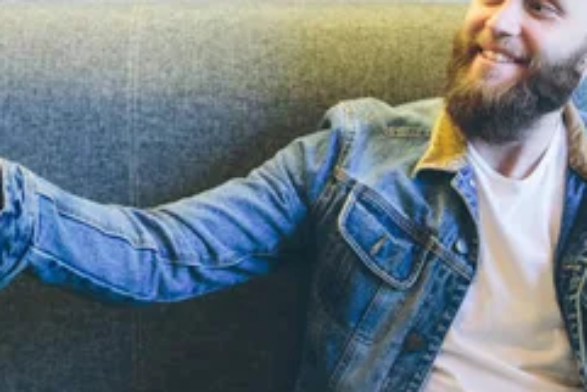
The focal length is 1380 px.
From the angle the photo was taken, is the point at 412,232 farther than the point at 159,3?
No

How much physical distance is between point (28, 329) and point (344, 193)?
1.51ft

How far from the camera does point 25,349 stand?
1.74 m

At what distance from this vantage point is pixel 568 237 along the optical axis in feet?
4.98

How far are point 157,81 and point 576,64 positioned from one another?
52 centimetres

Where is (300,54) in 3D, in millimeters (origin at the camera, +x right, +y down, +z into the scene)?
(9, -177, 1729)

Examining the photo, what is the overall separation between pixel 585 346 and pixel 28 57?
77 cm

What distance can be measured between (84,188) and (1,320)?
0.65 feet

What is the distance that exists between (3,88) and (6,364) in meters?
0.35

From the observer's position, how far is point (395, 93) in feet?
5.64

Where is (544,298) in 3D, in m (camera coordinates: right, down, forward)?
(0.28, 0.11, 1.52)

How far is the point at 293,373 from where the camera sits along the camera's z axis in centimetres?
174

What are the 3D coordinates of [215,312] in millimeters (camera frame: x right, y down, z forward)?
(-98, 147, 1728)

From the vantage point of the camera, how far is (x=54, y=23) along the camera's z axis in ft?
5.78

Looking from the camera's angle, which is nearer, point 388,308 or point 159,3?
point 388,308

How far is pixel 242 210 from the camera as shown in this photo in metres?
1.56

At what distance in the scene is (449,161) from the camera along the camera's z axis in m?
1.54

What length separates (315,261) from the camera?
1.63 meters

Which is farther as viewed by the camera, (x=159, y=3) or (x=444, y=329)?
(x=159, y=3)

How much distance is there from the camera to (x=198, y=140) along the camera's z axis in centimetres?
172

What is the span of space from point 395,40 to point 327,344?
42 centimetres
